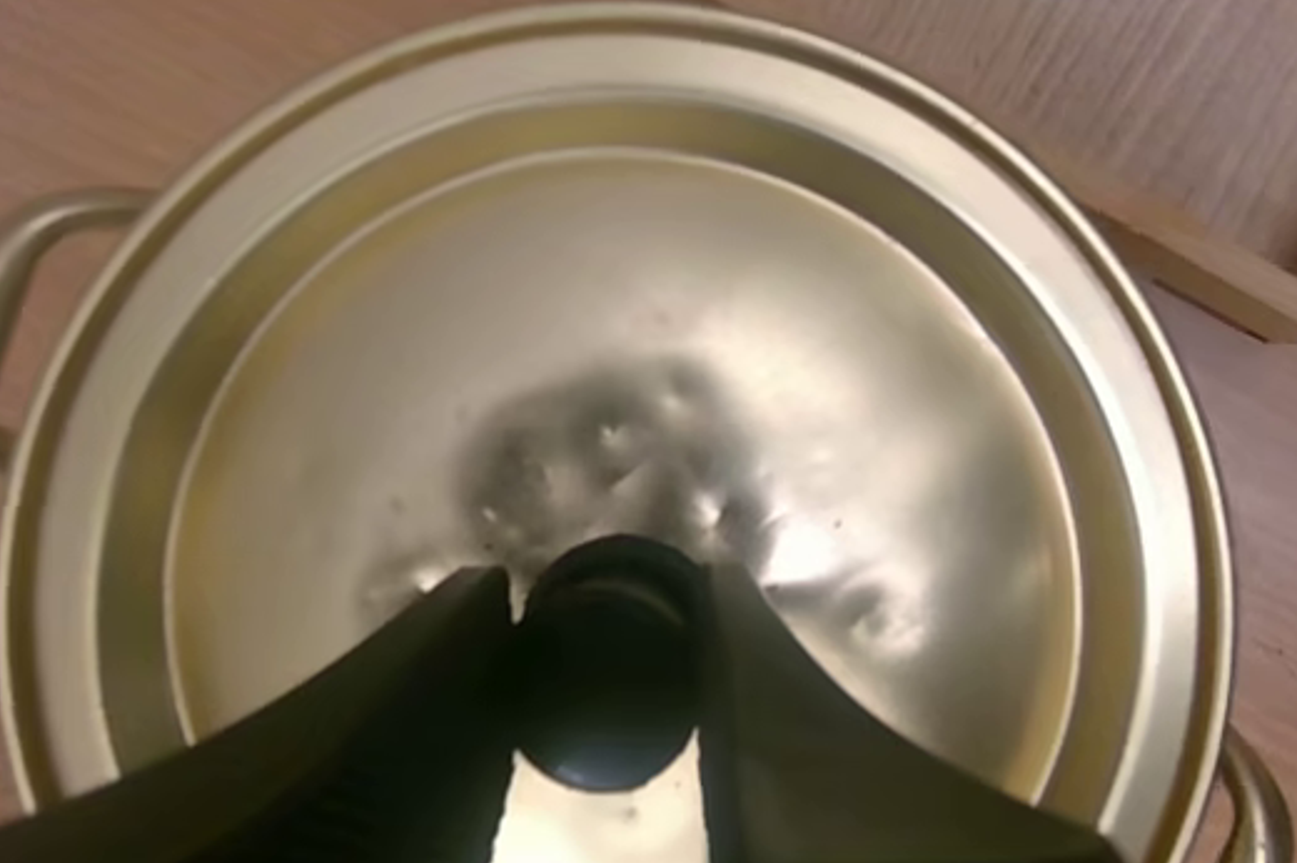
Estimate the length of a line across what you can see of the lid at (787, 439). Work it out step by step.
Real size ≈ 15.9 cm
Endpoints: (47, 378), (1213, 474)
Apparent size = √((1213 − 47)² + (474 − 378)²) = 1170 px
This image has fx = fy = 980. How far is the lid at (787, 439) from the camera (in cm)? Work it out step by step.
Depth = focal length × real size / apparent size = 980 × 15.9 / 1170 = 13.3 cm
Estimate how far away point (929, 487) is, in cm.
14.3
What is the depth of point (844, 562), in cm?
14.4
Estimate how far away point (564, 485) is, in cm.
14.2
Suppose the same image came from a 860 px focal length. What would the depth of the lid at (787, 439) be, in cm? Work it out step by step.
Depth = focal length × real size / apparent size = 860 × 15.9 / 1170 = 11.7 cm
